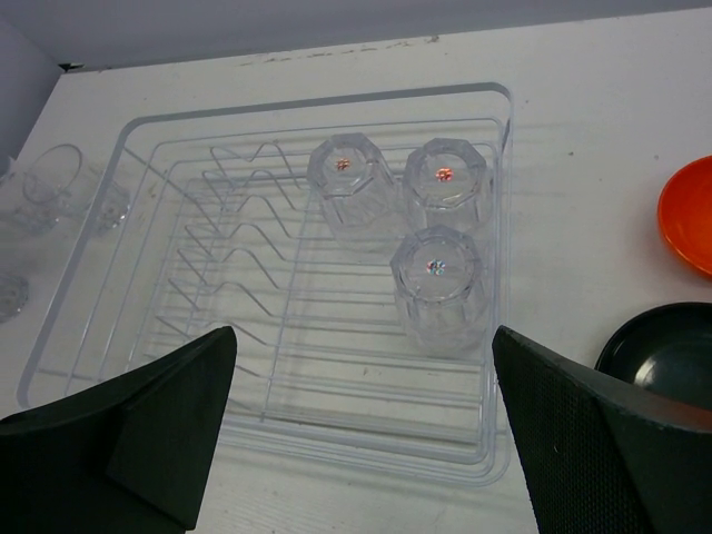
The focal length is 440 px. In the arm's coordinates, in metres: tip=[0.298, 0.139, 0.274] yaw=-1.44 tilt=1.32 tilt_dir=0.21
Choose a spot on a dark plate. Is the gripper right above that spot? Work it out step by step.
Dark plate: pixel (659, 350)
Where the gripper would land: (447, 415)
Offset right in the picture ≈ 0.168 m
Offset up in the picture ≈ 0.039 m
Picture right, in the arm's axes = (cos(yaw), sin(yaw)) = (cos(-1.44), sin(-1.44)) = (0.130, -0.991)
Picture up, in the arm's axes = (-sin(yaw), cos(yaw)) = (0.991, 0.130)
Move = offset right * picture right + offset up * picture up = 0.168 * (0.130, -0.991) + 0.039 * (0.991, 0.130) = (0.060, -0.161) m
New position = tip + move = (0.298, 0.139) + (0.060, -0.161) = (0.358, -0.022) m
Distance to move = sqrt(0.060^2 + (-0.161)^2) = 0.172 m
Lined up (within 0.02 m)? 0.172 >= 0.02, so no
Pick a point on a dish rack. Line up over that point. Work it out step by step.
Dish rack: pixel (224, 241)
Where the gripper would land: (447, 415)
Offset right in the picture ≈ -0.244 m
Offset up in the picture ≈ 0.202 m
Picture right, in the arm's axes = (cos(yaw), sin(yaw)) = (cos(-1.44), sin(-1.44)) = (0.130, -0.991)
Picture up, in the arm's axes = (-sin(yaw), cos(yaw)) = (0.991, 0.130)
Move = offset right * picture right + offset up * picture up = -0.244 * (0.130, -0.991) + 0.202 * (0.991, 0.130) = (0.168, 0.268) m
New position = tip + move = (0.298, 0.139) + (0.168, 0.268) = (0.466, 0.407) m
Distance to move = sqrt(0.168^2 + 0.268^2) = 0.316 m
Lined up to begin with (within 0.02 m)? 0.316 >= 0.02, so no
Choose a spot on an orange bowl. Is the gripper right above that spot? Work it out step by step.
Orange bowl: pixel (685, 197)
Where the gripper would land: (447, 415)
Offset right in the picture ≈ 0.212 m
Offset up in the picture ≈ 0.159 m
Picture right, in the arm's axes = (cos(yaw), sin(yaw)) = (cos(-1.44), sin(-1.44)) = (0.130, -0.991)
Picture up, in the arm's axes = (-sin(yaw), cos(yaw)) = (0.991, 0.130)
Move = offset right * picture right + offset up * picture up = 0.212 * (0.130, -0.991) + 0.159 * (0.991, 0.130) = (0.185, -0.189) m
New position = tip + move = (0.298, 0.139) + (0.185, -0.189) = (0.483, -0.050) m
Distance to move = sqrt(0.185^2 + (-0.189)^2) = 0.264 m
Lined up (within 0.02 m)? 0.264 >= 0.02, so no
